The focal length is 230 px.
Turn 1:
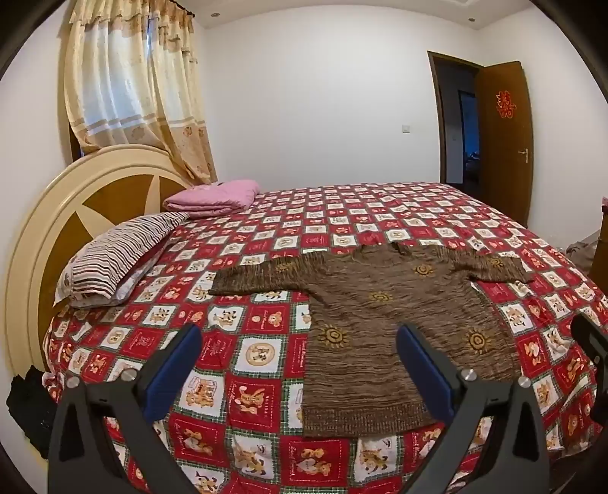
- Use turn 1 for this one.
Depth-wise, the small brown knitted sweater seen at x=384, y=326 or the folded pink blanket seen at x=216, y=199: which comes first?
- The small brown knitted sweater.
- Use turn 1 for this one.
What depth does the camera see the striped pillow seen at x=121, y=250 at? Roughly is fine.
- 0.6 metres.
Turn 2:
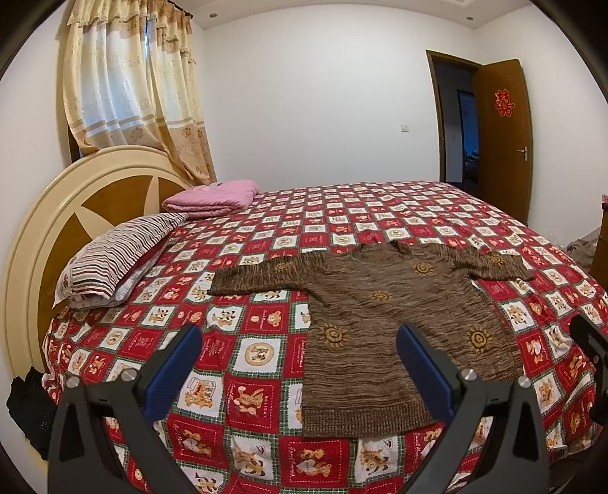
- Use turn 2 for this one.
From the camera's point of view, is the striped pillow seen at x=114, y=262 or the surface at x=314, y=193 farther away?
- The surface at x=314, y=193.
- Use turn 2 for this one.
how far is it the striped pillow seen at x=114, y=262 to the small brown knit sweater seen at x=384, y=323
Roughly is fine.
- 0.7 metres.
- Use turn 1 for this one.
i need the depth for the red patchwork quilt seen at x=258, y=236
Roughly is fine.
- 0.9 metres.
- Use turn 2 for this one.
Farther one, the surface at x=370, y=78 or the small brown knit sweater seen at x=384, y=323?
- The surface at x=370, y=78.
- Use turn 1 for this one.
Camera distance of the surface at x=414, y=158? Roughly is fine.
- 2.2 metres.
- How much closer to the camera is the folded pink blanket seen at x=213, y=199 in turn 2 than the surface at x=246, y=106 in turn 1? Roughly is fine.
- 0.7 metres.
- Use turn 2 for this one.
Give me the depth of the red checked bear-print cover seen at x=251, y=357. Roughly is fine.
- 0.4 metres.
